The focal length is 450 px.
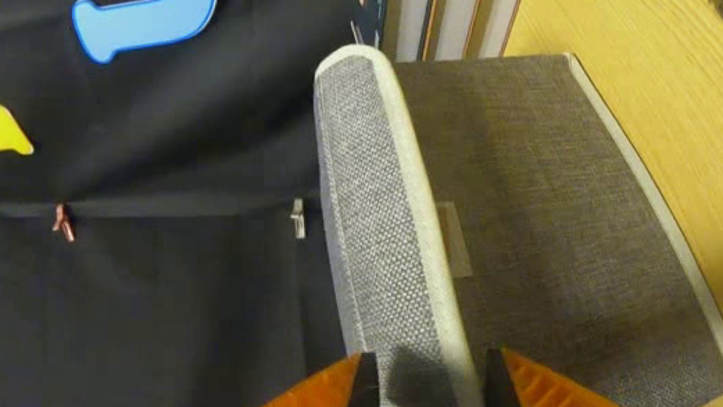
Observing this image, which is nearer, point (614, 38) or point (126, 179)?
point (614, 38)

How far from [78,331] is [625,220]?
124.7cm

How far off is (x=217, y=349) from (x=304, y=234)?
40.8cm

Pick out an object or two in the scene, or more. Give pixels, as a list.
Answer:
- box lid [392,264]

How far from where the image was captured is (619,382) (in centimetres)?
16.5

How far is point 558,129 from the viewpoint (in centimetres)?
24.4

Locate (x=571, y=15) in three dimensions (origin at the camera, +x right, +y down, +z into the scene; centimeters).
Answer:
(15.4, -16.1, 28.8)

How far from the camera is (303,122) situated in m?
1.063

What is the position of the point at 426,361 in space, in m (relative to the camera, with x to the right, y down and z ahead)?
(0.019, 0.059, 0.139)

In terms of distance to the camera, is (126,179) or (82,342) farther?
(126,179)

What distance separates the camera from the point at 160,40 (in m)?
0.807

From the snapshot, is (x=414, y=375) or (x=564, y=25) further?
(x=564, y=25)

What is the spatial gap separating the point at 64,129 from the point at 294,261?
70.9 centimetres

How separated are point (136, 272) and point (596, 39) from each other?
1172 mm

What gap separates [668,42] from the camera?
0.657 feet

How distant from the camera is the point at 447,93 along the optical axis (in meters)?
0.248

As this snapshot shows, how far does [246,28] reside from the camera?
0.818 meters

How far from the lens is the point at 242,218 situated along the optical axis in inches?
47.05
